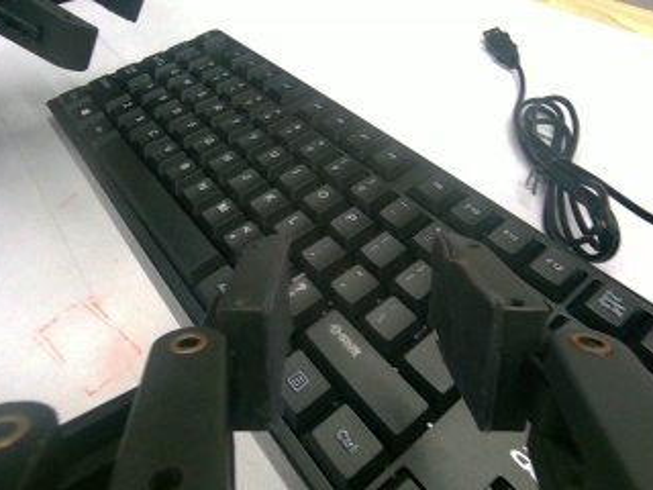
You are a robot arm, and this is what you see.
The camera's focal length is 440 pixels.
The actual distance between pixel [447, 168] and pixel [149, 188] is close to 15.1 centimeters.
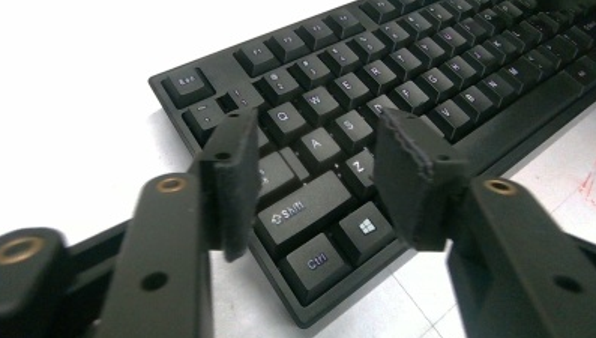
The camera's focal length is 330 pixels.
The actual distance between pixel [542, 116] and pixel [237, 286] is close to 16.9 centimeters.
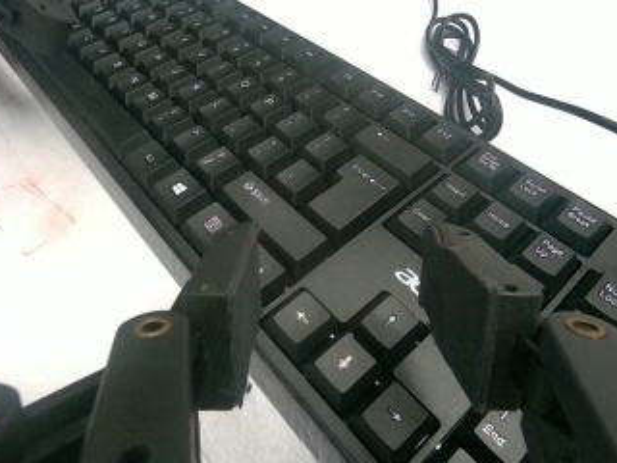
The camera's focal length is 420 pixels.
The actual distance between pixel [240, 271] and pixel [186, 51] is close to 18.1 centimeters.
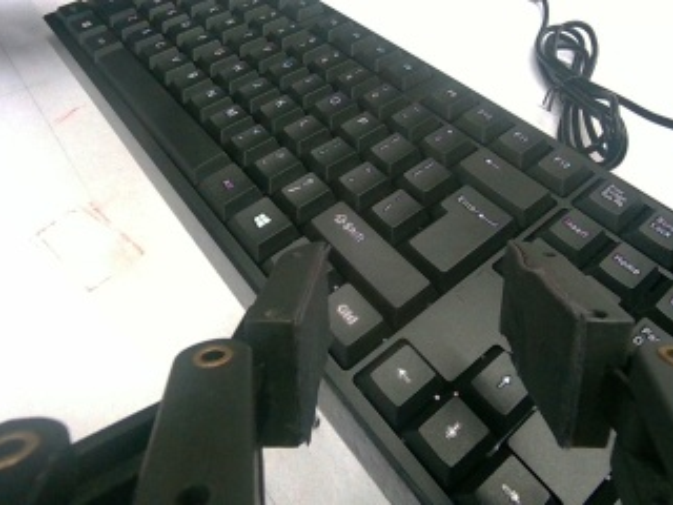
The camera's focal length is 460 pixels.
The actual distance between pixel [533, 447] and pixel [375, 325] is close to 5.2 centimeters.
